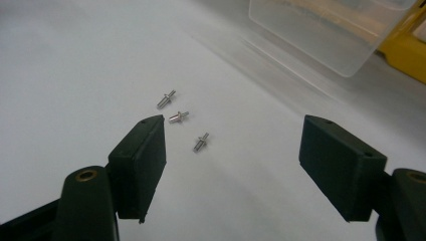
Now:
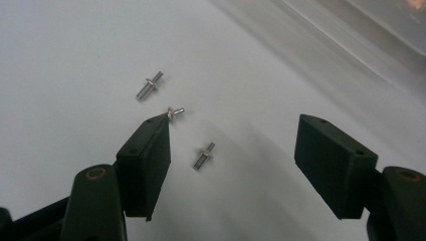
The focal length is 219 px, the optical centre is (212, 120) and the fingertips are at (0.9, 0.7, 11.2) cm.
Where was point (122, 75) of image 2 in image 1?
[147, 93]
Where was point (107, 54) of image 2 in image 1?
[138, 80]
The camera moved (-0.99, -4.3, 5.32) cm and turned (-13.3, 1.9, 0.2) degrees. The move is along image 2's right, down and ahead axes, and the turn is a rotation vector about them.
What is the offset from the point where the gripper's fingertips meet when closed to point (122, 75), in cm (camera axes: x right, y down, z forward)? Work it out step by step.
Match in image 1: (147, 93)
Lens distortion: small
With the camera's turn undone = (147, 93) rotated by (13.3, -1.9, -0.2) degrees = (135, 39)
Shift in y = 39 - 75 = -36 px
Pixels from centre = 39 - 120 = -81 px
Depth = (focal length × move down - pixels from centre × move ahead) / shift = (219 × (-4.3) - (-81) × 5.32) / (-36) = (-941.7 - (-430.92)) / (-36) = -510.78 / (-36) = 14.2 cm
Right of the camera = (x - centre x) × depth / focal length = (122 - 212) × 14.2 / 219 = -5.8 cm
Down from the camera = (y - centre y) × depth / focal length = (75 - 120) × 14.2 / 219 = -2.9 cm
Offset = (right, down, depth) - fingertips = (-5.8, -2.9, 14.2) - (0.9, 0.7, 11.2) = (-6.7, -3.6, 3.0) cm
Between the fingers? no
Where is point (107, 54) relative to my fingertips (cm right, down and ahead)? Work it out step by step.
Match in image 1: (138, 80)
Lens distortion: small
With the camera's turn undone = (138, 80) rotated by (13.3, -1.9, -0.2) degrees = (124, 23)
Shift in y = 23 - 54 = -31 px
Pixels from centre = 23 - 120 = -97 px
Depth = (focal length × move down - pixels from centre × move ahead) / shift = (219 × (-4.3) - (-97) × 5.32) / (-31) = (-941.7 - (-516.04)) / (-31) = -425.66 / (-31) = 13.7 cm
Right of the camera = (x - centre x) × depth / focal length = (107 - 212) × 13.7 / 219 = -6.6 cm
Down from the camera = (y - centre y) × depth / focal length = (54 - 120) × 13.7 / 219 = -4.1 cm
Offset = (right, down, depth) - fingertips = (-6.6, -4.1, 13.7) - (0.9, 0.7, 11.2) = (-7.5, -4.8, 2.5) cm
Between the fingers? no
